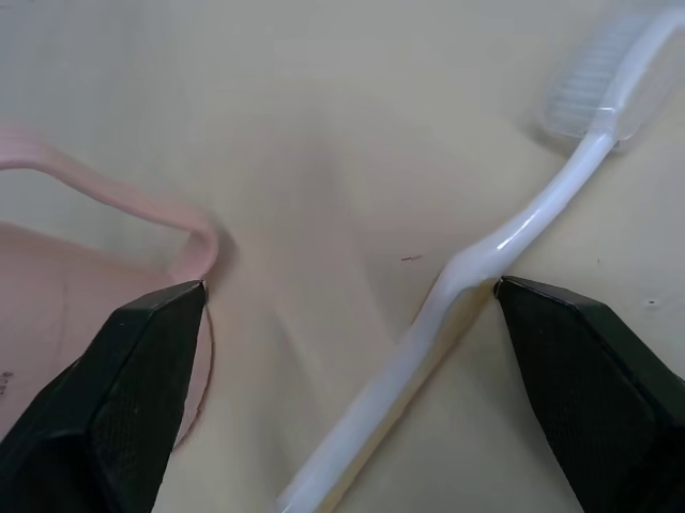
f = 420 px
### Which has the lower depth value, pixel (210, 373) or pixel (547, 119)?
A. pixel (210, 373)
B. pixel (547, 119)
B. pixel (547, 119)

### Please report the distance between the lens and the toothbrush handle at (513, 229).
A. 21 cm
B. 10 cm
B. 10 cm

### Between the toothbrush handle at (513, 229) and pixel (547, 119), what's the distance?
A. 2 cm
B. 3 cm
B. 3 cm

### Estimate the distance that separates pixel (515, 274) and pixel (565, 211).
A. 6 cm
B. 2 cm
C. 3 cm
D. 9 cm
B. 2 cm

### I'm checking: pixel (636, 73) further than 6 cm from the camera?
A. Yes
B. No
A. Yes

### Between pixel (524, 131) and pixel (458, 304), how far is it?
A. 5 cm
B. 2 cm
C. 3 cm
A. 5 cm

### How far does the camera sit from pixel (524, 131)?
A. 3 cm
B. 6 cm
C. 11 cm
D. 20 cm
C. 11 cm

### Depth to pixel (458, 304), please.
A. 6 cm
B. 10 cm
B. 10 cm

